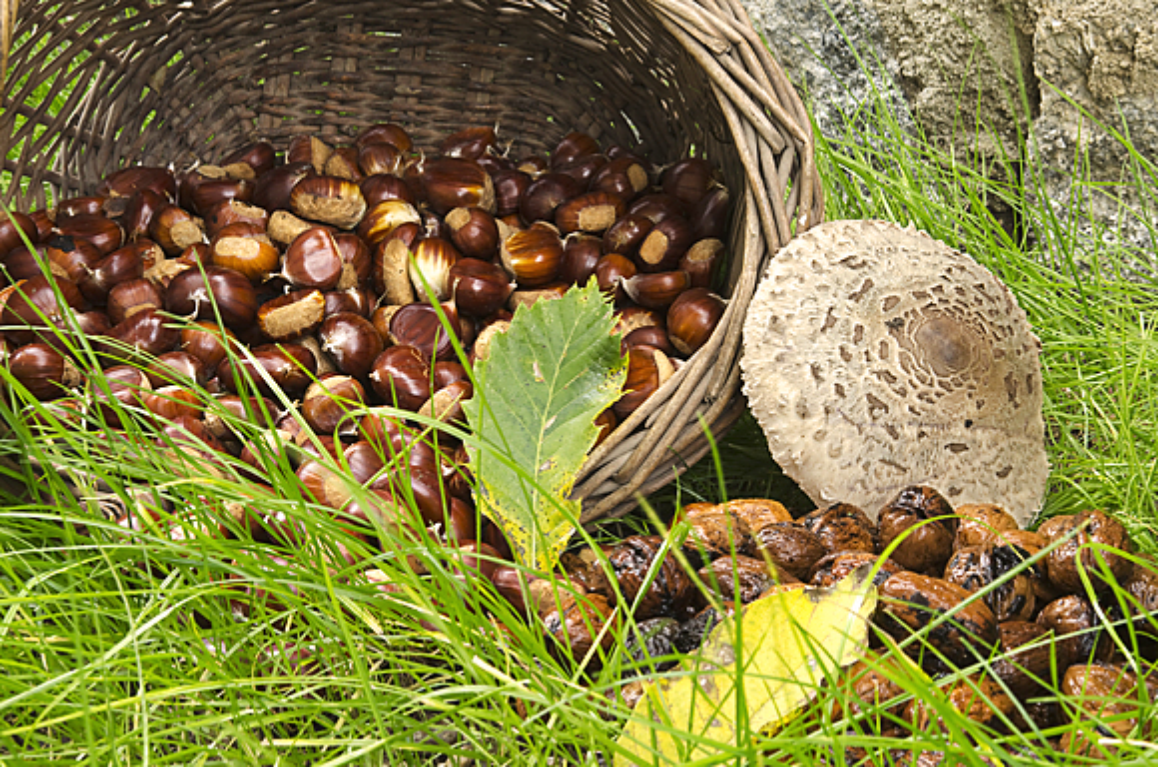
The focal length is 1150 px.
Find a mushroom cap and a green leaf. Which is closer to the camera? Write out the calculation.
Mushroom cap: at (893, 370), depth: about 39.5 cm
Green leaf: at (542, 416), depth: about 34.1 cm
Compare the depths: 34.1 < 39.5
Closer: green leaf
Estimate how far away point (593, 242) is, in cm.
47.0
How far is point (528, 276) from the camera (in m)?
0.463
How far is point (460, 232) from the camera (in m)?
0.465
